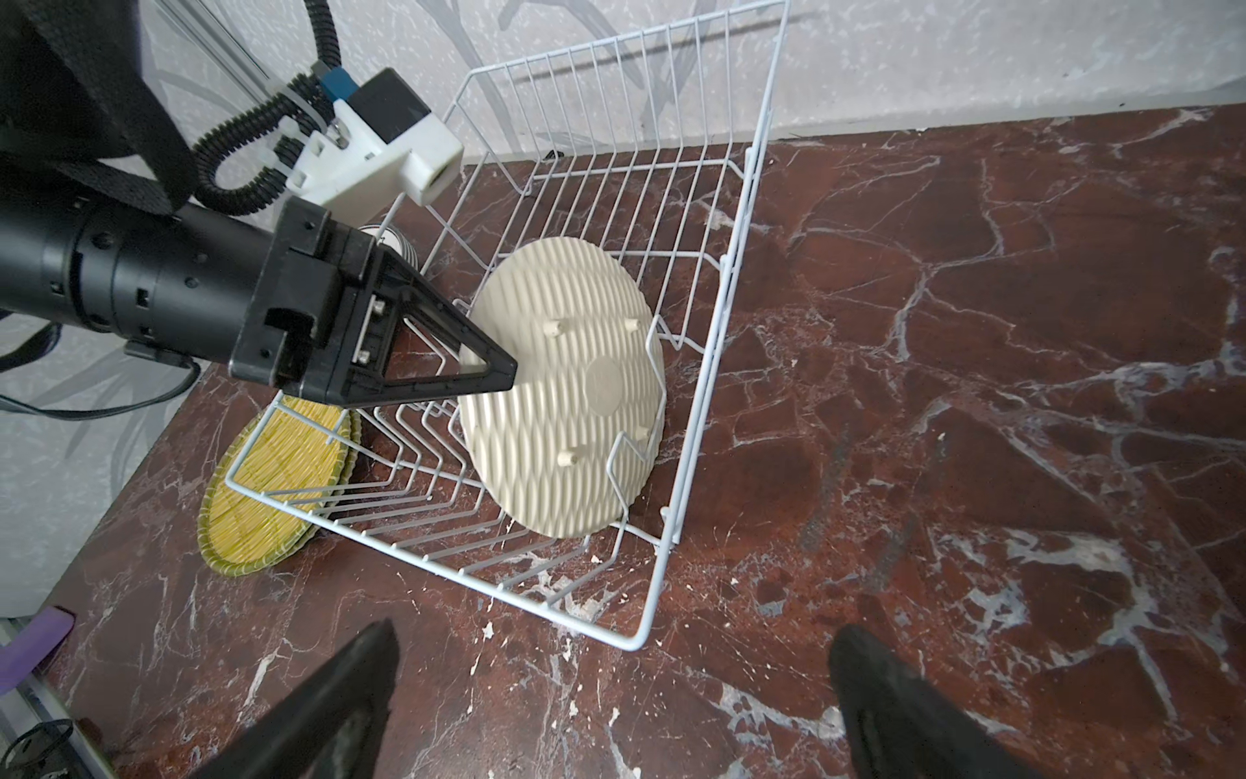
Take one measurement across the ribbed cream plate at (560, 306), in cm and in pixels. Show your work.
Actual span ≈ 17.3 cm
Edges: (543, 534), (584, 242)
Span in the image = √((584 − 543)² + (534 − 242)²) = 295 px
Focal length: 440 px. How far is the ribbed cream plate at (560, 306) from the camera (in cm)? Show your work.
Distance = focal length × actual span / span in the image = 440 × 17.3 / 295 = 25.8 cm
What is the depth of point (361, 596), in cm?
37.7
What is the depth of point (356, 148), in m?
0.200
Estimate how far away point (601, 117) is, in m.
0.539
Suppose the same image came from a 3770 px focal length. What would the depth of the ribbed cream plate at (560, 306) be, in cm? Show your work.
Distance = focal length × actual span / span in the image = 3770 × 17.3 / 295 = 221.1 cm
